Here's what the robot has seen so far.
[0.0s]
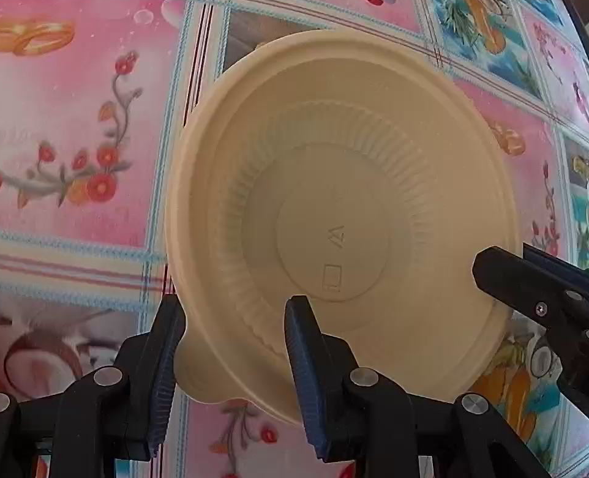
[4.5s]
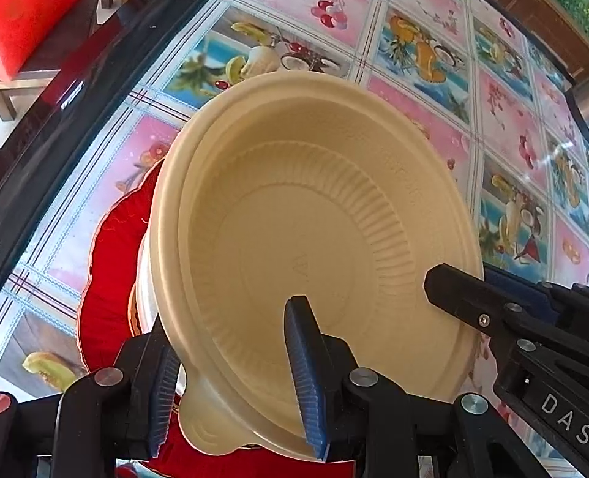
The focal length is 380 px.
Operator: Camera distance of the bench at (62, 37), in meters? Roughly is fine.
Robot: 0.47 metres.
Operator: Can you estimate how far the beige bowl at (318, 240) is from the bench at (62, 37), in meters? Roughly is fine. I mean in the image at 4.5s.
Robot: Roughly 0.59 metres.
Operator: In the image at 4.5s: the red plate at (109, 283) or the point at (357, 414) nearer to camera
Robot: The nearer one is the point at (357, 414).
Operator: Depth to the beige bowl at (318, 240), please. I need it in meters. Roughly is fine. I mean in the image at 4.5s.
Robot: Estimated at 0.17 metres.
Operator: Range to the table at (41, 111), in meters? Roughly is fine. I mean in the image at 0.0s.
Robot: Looks like 0.12 metres.
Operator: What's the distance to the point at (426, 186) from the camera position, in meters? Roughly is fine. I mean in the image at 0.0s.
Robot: The depth is 0.16 metres.
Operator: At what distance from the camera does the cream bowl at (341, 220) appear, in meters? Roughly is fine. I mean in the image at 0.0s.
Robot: Roughly 0.16 metres.
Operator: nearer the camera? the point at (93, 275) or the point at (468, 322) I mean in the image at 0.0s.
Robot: Pretty sure it's the point at (93, 275).
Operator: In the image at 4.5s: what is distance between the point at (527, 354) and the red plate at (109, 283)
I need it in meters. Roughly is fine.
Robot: About 0.16 metres apart.
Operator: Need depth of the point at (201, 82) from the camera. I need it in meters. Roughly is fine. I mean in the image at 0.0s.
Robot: About 0.15 metres.
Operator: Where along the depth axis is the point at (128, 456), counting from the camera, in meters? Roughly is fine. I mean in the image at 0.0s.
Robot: About 0.06 metres from the camera.
